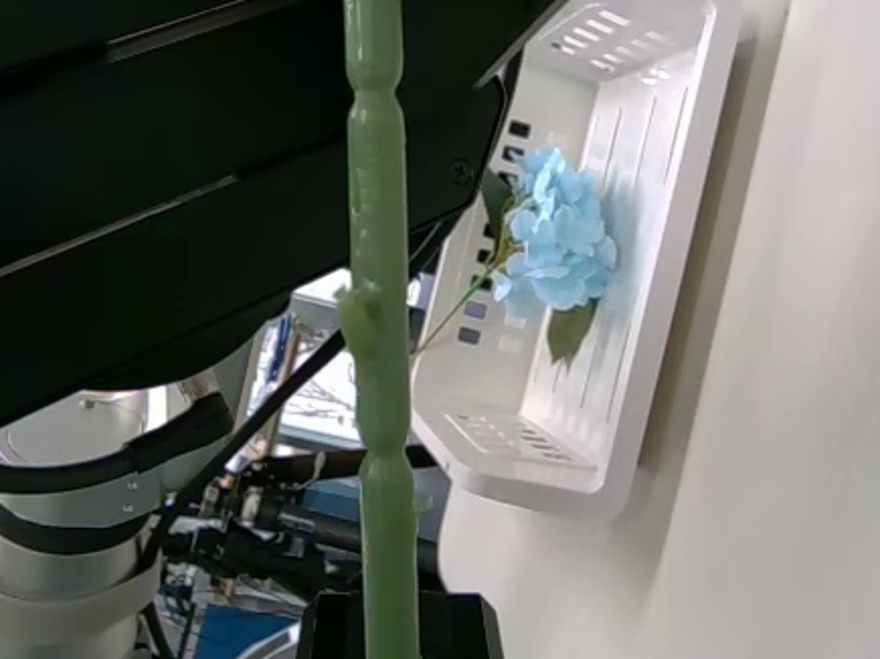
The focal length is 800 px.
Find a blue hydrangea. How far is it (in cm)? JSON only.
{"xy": [557, 231], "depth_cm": 59.9}
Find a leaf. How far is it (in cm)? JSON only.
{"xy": [565, 334], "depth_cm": 66.5}
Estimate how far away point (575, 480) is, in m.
0.528
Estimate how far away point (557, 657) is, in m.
0.579
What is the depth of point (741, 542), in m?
0.418
